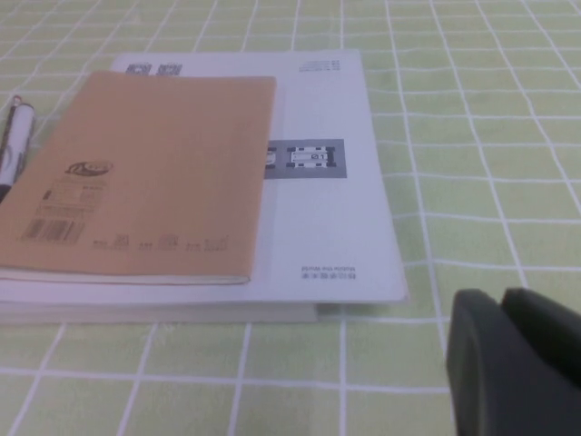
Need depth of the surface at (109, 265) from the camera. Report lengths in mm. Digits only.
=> 275
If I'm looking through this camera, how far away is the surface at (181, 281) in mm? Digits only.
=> 269
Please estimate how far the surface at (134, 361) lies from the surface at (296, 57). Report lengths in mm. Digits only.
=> 298
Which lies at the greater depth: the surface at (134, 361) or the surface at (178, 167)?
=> surface at (178, 167)
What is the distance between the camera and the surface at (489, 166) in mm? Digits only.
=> 368
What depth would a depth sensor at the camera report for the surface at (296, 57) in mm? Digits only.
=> 464
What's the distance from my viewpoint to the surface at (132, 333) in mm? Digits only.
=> 277
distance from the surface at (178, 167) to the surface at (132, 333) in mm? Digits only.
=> 108
